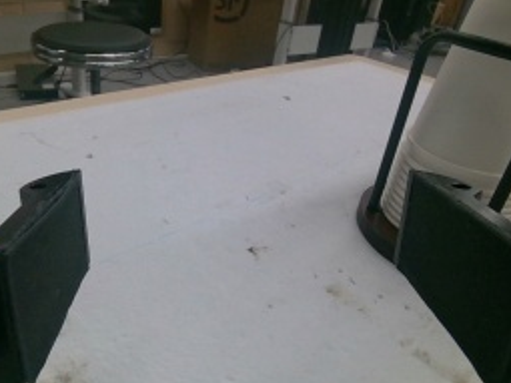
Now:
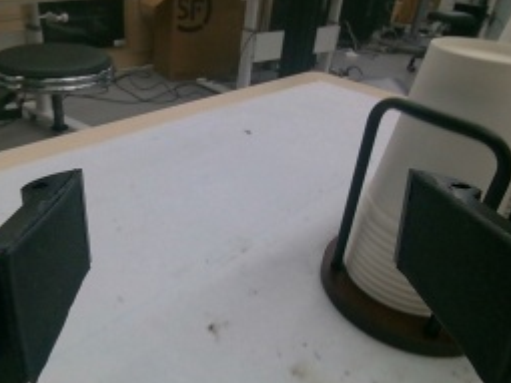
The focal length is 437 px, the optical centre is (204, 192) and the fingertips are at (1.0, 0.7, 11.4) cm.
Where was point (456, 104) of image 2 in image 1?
[506, 36]
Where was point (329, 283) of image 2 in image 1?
[365, 222]
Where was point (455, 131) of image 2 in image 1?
[503, 57]
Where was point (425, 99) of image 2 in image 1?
[475, 32]
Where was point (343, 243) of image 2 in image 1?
[380, 189]
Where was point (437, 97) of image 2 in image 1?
[488, 29]
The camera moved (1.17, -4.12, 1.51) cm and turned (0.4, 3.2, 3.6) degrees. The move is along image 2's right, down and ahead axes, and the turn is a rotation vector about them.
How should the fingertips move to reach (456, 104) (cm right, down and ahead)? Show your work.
Same point in image 1: (506, 36)
Lens distortion: small
With the camera's turn undone = (506, 36) rotated by (-0.4, -3.2, -3.6) degrees = (461, 28)
Shift in y = 28 − 104 = -76 px
Pixels from centre = 28 − 192 = -164 px
Depth = (focal length × move down − pixels from centre × move ahead) ÷ shift = (437 × (-4.12) − (-164) × 1.51) ÷ (-76) = (-1800.44 − (-247.64)) ÷ (-76) = -1552.8 ÷ (-76) = 20.4 cm
Right of the camera = (x − centre x) × depth ÷ focal length = (456 − 204) × 20.4 ÷ 437 = 11.8 cm
Down from the camera = (y − centre y) × depth ÷ focal length = (104 − 192) × 20.4 ÷ 437 = -4.1 cm
Offset = (right, down, depth) − fingertips = (11.8, -4.1, 20.4) − (1.0, 0.7, 11.4) = (10.8, -4.8, 9.0) cm
Between the fingers? no
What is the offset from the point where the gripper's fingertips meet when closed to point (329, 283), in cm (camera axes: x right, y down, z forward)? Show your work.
Same point in image 1: (365, 222)
Lens distortion: small
With the camera's turn undone = (365, 222) rotated by (-0.4, -3.2, -3.6) degrees = (340, 215)
Shift in y = 215 − 283 = -68 px
Pixels from centre = 215 − 192 = 23 px
Depth = (focal length × move down − pixels from centre × move ahead) ÷ shift = (437 × (-4.12) − 23 × 1.51) ÷ (-68) = (-1800.44 − 34.73) ÷ (-68) = -1835.17 ÷ (-68) = 27.0 cm
Right of the camera = (x − centre x) × depth ÷ focal length = (329 − 204) × 27.0 ÷ 437 = 7.7 cm
Down from the camera = (y − centre y) × depth ÷ focal length = (283 − 192) × 27.0 ÷ 437 = 5.6 cm
Offset = (right, down, depth) − fingertips = (7.7, 5.6, 27.0) − (1.0, 0.7, 11.4) = (6.7, 4.9, 15.6) cm
Between the fingers? no
